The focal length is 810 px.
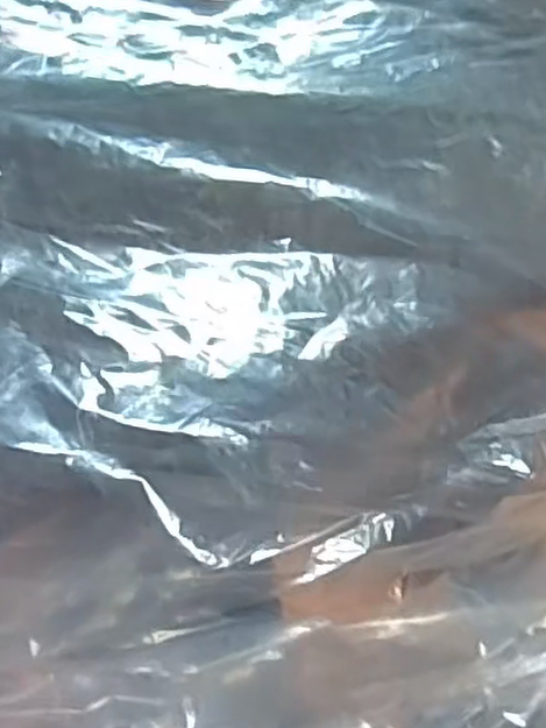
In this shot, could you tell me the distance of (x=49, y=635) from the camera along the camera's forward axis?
372mm

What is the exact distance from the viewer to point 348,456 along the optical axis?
28.6 centimetres

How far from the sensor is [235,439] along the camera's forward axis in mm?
284

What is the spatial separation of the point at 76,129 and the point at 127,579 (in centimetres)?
21.6

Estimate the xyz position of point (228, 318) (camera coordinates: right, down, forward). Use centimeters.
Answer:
(-1.7, -1.7, 28.7)

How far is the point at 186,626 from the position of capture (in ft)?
1.308

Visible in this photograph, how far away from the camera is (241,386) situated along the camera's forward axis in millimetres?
285

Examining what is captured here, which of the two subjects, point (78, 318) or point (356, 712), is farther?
point (356, 712)

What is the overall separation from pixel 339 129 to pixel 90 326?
115 millimetres

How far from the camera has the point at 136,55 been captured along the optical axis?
0.291m

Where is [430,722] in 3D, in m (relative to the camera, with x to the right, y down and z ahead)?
(0.070, 0.163, 0.386)

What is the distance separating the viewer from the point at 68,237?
0.291 m

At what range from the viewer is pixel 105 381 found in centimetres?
28.3

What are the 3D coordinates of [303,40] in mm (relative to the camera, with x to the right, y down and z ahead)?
(10, -119, 292)

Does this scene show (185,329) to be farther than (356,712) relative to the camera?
No

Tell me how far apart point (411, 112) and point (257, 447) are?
13.2 cm

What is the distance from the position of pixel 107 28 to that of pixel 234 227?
0.089 meters

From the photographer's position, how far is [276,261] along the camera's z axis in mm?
290

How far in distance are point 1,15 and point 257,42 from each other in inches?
3.79

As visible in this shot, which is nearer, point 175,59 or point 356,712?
point 175,59

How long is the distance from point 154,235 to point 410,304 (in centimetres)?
9.5
